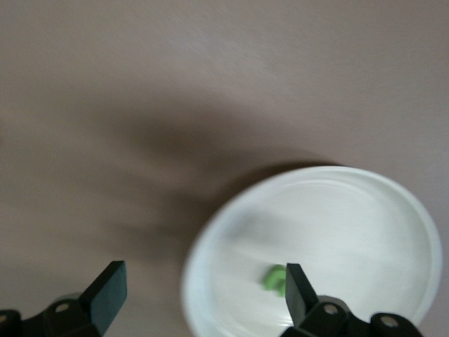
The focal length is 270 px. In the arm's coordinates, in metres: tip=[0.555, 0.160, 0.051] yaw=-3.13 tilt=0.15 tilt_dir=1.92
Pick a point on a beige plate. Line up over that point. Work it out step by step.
Beige plate: pixel (365, 211)
Spot straight below the gripper: (208, 237)
Offset right in the image ≈ 0.125 m
Offset up in the image ≈ 0.011 m
Image right, in the arm's axes = (cos(yaw), sin(yaw)) = (cos(-3.13), sin(-3.13)) = (-1.000, -0.012)
Image up, in the arm's axes = (-sin(yaw), cos(yaw)) = (0.012, -1.000)
Move = offset right × image right + offset up × image up = 0.125 × (-1.000, -0.012) + 0.011 × (0.012, -1.000) = (-0.125, -0.012) m
Target = tip + move = (0.555, 0.160) + (-0.125, -0.012) = (0.430, 0.148) m
Distance to move = √((-0.125)² + (-0.012)²) = 0.126 m
Lined up to begin with (within 0.02 m)? 0.126 ≥ 0.02, so no
